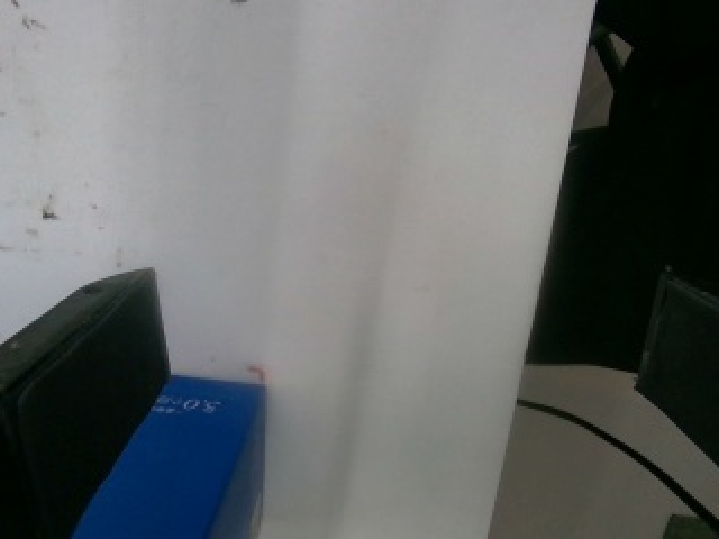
the spot at pixel (248, 335) or the spot at pixel (670, 120) nearer to camera
The spot at pixel (248, 335)
The spot at pixel (225, 180) is how far from the spot at pixel (77, 483)?
19.2 cm
Out of the spot at pixel (133, 344) and the spot at pixel (115, 122), which one is the farther away?
The spot at pixel (115, 122)
The spot at pixel (320, 508) is further than the spot at pixel (225, 180) by how much?
5.2 cm
Where along the depth axis is the spot at pixel (77, 483), counting from the camera?
6.7 cm
